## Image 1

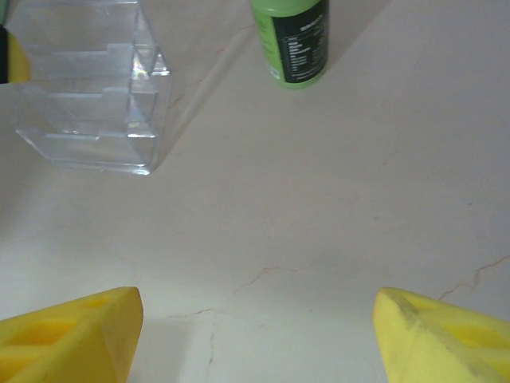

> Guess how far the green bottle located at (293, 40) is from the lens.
19.8 centimeters
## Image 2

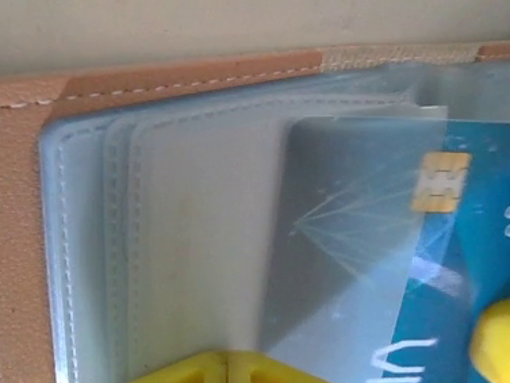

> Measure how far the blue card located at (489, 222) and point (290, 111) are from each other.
4.3 centimeters
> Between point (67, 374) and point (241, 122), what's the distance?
4.4 centimeters
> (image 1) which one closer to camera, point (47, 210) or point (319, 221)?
Point (319, 221)
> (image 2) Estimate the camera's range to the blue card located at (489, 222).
9.7 centimeters
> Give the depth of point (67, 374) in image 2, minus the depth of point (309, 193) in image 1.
-16.2 centimeters
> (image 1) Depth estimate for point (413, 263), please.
21.1 centimeters
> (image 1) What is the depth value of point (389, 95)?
23.9 centimeters
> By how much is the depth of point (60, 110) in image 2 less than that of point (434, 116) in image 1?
16.9 centimeters
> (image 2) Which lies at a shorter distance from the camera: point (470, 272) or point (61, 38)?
Point (61, 38)
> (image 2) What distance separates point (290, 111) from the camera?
8.2 centimeters
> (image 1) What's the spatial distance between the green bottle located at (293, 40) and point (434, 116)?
11.9 centimeters
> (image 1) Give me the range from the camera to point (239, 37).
27.7 centimeters
